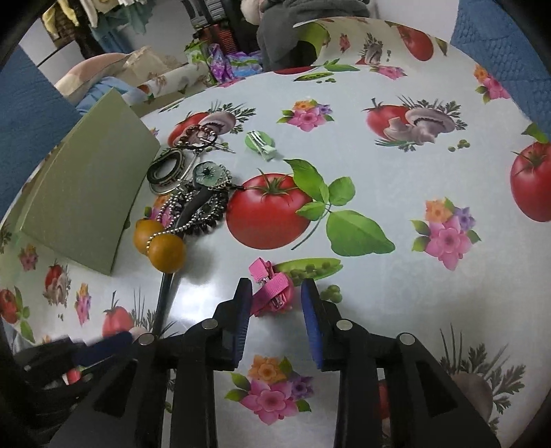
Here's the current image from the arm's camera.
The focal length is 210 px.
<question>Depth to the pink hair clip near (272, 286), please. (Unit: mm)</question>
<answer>122</answer>
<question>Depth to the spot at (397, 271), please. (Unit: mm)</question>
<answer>122</answer>
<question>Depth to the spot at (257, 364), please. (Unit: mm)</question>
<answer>118</answer>
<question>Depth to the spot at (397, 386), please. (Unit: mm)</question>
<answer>46</answer>
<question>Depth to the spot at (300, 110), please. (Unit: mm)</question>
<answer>205</answer>
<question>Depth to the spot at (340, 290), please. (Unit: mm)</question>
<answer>126</answer>
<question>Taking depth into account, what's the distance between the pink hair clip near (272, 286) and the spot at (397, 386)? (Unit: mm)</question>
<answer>88</answer>
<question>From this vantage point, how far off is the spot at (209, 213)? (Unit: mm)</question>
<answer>163</answer>
